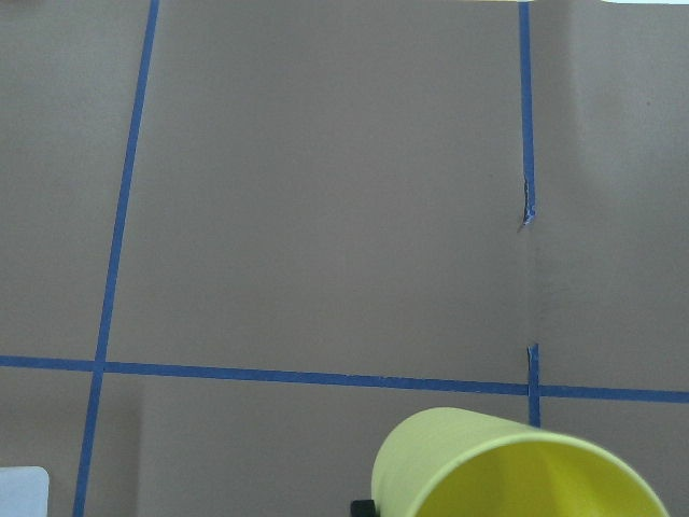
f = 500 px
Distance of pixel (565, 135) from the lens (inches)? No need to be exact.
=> roughly 19 in
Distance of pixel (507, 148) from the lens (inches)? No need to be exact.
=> roughly 19 in
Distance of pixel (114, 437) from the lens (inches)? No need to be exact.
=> roughly 18 in
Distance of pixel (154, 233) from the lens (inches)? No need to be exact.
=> roughly 19 in
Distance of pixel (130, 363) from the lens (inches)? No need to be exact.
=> roughly 18 in
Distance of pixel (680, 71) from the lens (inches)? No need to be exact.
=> roughly 20 in
